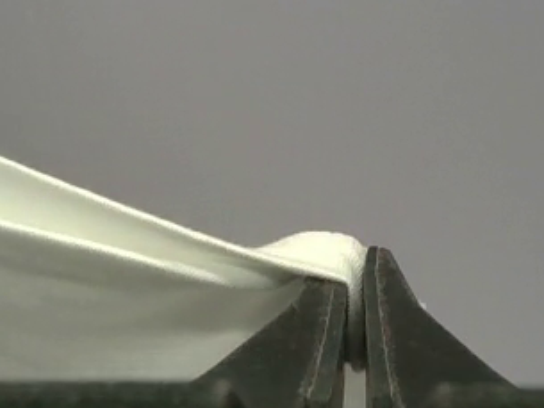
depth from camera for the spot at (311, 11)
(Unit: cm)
54.6
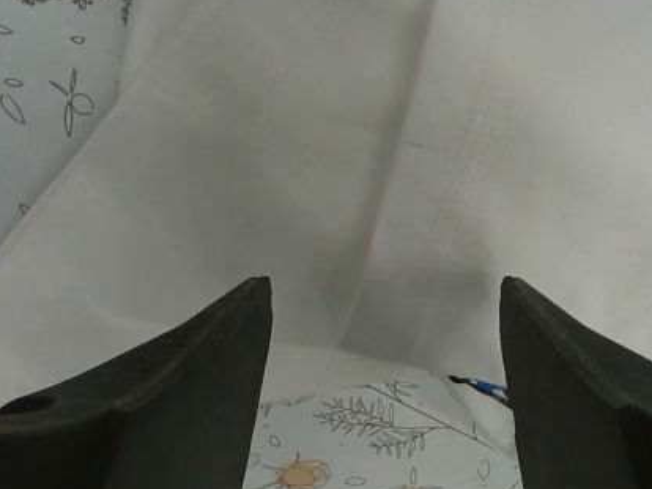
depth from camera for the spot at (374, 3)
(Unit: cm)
13.8
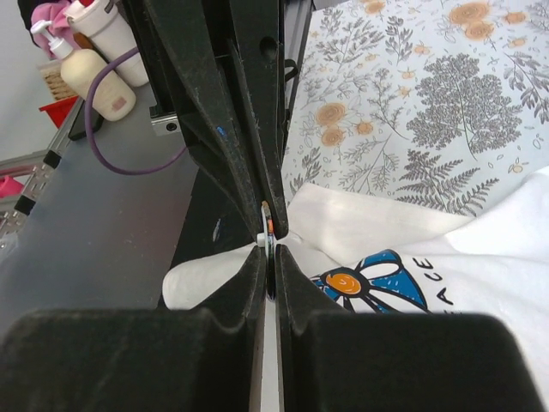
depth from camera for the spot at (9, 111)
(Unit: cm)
104.8
